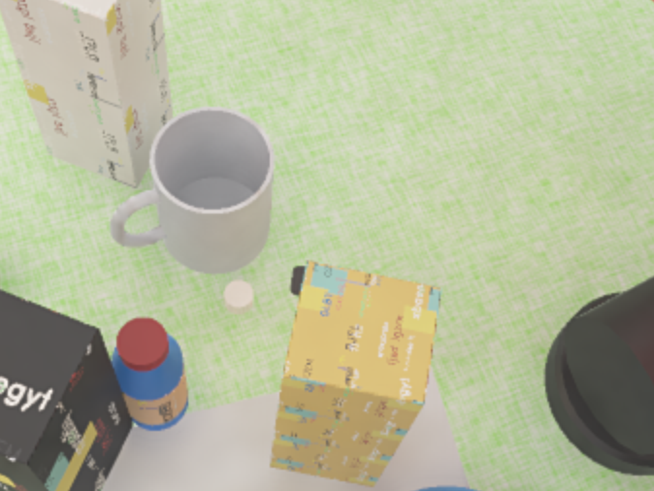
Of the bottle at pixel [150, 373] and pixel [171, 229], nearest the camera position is the bottle at pixel [150, 373].
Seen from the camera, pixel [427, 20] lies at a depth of 87.5cm.
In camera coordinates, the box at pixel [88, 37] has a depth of 61.7cm.
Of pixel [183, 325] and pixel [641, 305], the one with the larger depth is pixel [183, 325].
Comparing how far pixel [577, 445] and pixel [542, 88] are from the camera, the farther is pixel [542, 88].
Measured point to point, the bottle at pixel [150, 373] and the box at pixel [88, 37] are 20.6cm apart.
